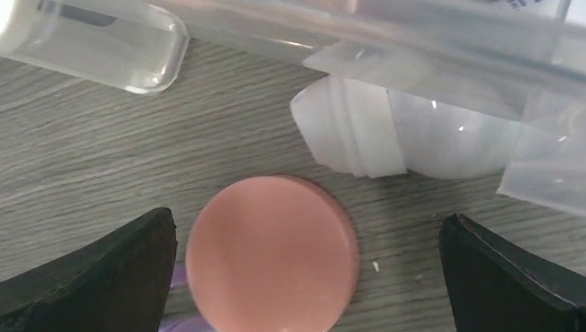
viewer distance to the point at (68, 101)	19 centimeters.
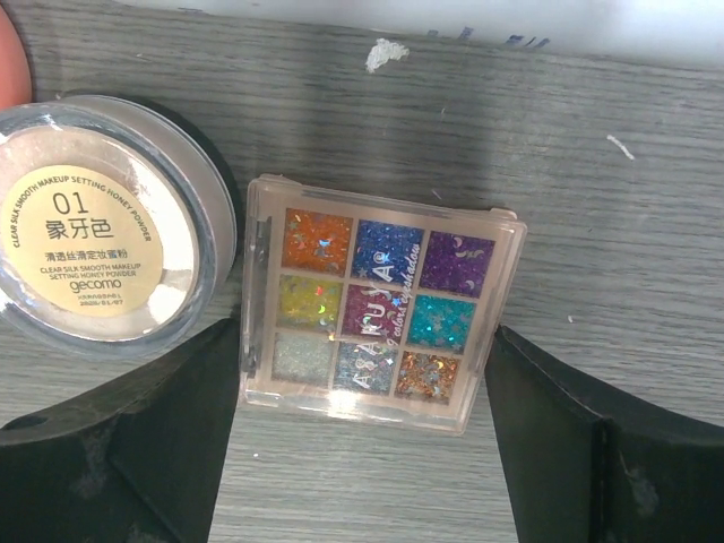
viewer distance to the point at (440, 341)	14 centimeters.
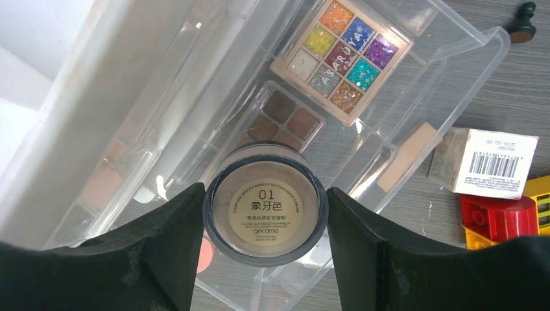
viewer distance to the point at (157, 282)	8 centimeters.
